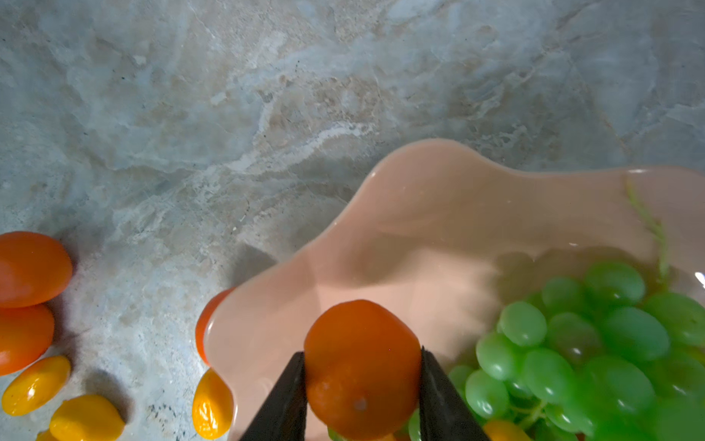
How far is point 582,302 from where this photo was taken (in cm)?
11.0

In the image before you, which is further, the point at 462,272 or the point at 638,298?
the point at 462,272

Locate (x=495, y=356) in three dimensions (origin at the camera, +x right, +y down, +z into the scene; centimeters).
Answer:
(6.5, 5.8, 11.4)

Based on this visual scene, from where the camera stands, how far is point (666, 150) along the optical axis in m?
0.142

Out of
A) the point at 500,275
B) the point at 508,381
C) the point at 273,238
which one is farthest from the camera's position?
the point at 273,238

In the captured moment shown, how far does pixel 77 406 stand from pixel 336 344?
208 mm

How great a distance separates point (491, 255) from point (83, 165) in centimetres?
25.7

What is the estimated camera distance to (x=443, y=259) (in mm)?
139

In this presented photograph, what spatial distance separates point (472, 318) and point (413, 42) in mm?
156

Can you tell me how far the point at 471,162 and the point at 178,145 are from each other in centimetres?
17.2

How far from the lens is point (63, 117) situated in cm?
17.2

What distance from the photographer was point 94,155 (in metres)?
0.172

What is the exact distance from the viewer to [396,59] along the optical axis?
15.1cm

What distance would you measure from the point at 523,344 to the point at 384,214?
81 mm

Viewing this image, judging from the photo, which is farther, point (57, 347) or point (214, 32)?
point (57, 347)

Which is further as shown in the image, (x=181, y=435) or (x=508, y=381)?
(x=181, y=435)

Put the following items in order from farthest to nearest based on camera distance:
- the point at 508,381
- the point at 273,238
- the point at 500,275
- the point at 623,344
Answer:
the point at 273,238 → the point at 500,275 → the point at 508,381 → the point at 623,344

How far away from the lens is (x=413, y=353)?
0.083m

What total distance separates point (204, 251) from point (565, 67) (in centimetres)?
24.3

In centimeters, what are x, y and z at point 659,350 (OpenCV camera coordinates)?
(11.4, 4.5, 9.1)

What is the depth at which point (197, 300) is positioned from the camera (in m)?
0.175

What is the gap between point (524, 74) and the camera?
0.476 ft

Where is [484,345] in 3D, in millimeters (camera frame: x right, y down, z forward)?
(63, 55, 120)
